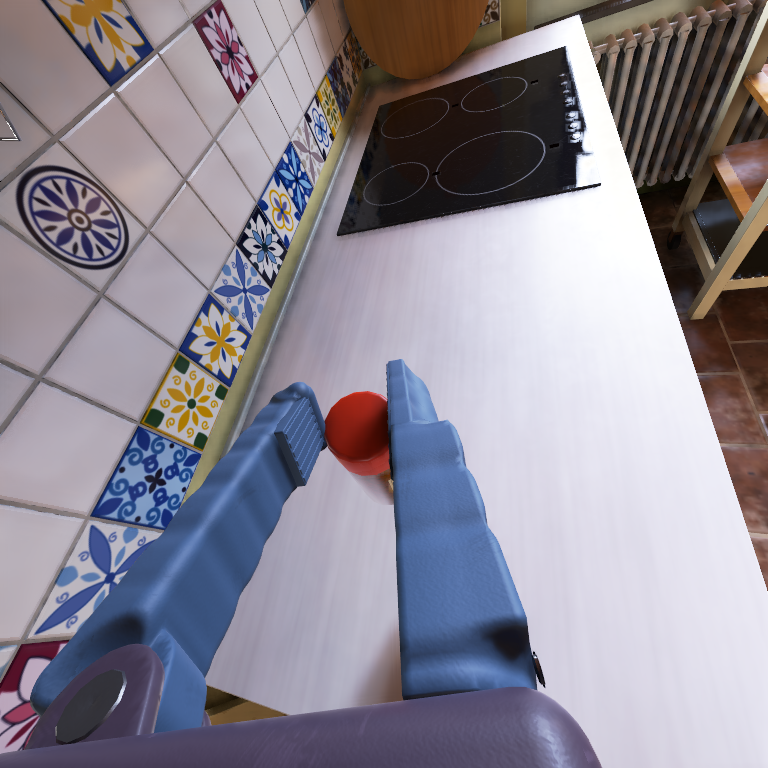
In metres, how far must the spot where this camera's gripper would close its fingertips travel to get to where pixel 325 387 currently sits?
0.355

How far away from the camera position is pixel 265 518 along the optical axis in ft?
0.433

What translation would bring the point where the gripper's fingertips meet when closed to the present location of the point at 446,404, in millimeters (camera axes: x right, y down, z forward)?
(79, 23, 262)

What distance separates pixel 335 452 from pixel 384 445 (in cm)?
2.6

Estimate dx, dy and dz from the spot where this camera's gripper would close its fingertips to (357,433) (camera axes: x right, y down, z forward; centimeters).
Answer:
(-1.9, 2.3, -1.0)

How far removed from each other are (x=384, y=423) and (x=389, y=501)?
10.2 centimetres

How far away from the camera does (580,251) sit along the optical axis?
0.514 metres

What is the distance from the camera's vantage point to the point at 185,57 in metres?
0.471

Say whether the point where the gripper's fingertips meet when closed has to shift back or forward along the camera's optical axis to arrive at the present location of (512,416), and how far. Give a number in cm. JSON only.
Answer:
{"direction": "forward", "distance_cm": 22.6}

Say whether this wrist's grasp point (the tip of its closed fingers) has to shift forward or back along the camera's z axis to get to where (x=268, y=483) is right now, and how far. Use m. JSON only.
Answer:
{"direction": "back", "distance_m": 0.056}

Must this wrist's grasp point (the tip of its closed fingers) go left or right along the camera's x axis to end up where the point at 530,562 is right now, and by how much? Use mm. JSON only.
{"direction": "right", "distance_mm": 141}

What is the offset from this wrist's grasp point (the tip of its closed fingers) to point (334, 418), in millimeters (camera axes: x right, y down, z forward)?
(-32, 15, -3)

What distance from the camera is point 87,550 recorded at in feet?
1.146

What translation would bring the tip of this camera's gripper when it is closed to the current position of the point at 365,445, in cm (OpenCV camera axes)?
(-1.4, 2.8, -1.4)

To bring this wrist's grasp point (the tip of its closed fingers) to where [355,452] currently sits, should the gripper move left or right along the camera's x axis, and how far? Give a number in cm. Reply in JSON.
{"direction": "left", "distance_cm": 1.9}

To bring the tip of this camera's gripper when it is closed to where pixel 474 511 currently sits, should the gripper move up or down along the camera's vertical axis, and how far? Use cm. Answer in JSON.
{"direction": "down", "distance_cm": 2.6}

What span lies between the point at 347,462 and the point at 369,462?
0.012 meters

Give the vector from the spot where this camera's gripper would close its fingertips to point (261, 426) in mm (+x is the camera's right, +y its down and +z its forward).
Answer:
(-59, 15, -41)

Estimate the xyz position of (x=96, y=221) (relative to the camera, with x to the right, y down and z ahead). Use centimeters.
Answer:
(-30.5, -17.2, 36.4)

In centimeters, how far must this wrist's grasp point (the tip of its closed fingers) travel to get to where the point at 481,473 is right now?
25.1
